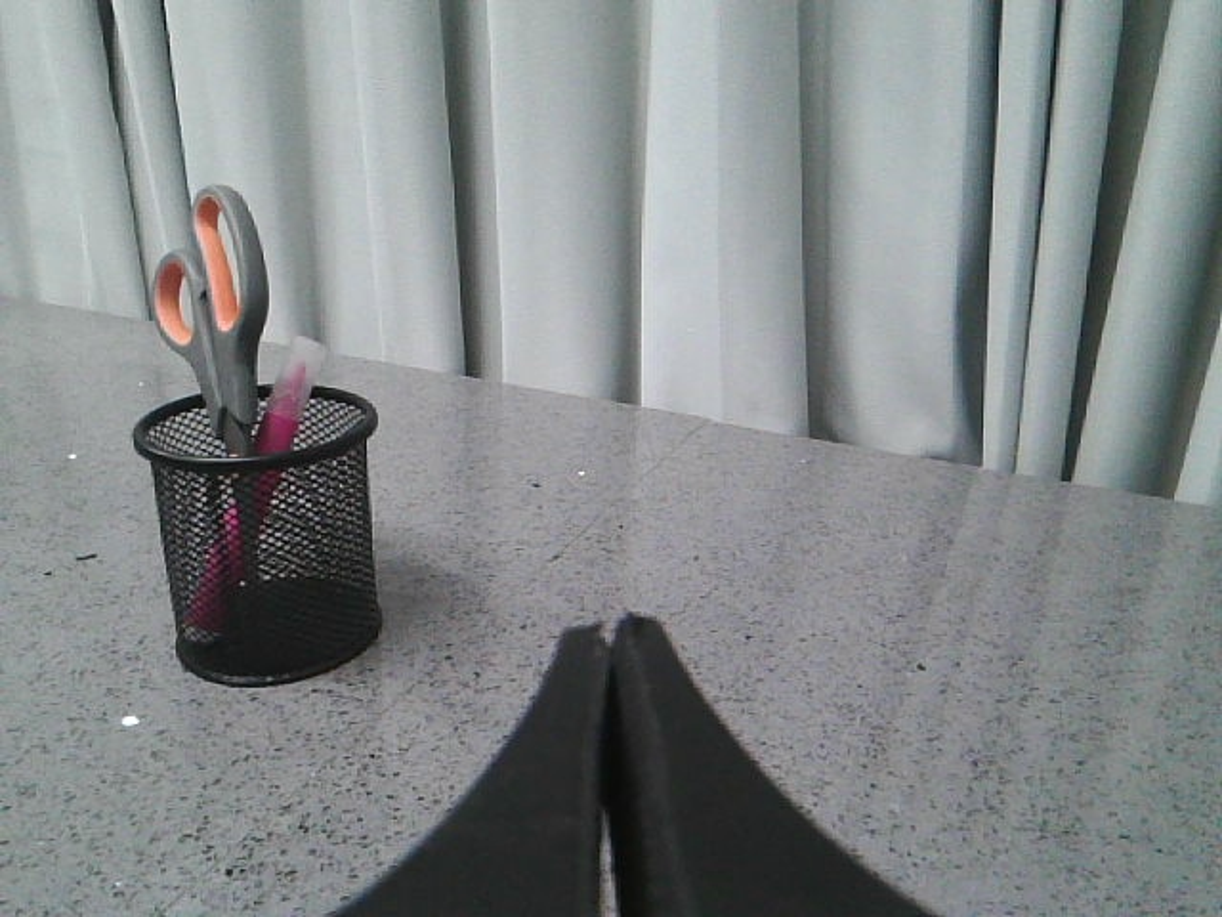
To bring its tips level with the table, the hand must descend 15.0 cm.
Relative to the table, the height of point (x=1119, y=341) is 8.4 cm.
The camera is 22.1 cm above the table.
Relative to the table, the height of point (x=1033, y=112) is 21.6 cm.
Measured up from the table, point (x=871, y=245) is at 12.7 cm.
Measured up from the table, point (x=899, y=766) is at 0.0 cm.
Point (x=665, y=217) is 13.8 cm above the table.
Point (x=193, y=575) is 4.7 cm above the table.
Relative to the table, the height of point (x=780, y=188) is 16.3 cm.
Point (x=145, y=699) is 0.0 cm above the table.
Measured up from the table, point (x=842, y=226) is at 13.8 cm.
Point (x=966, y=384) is 4.0 cm above the table.
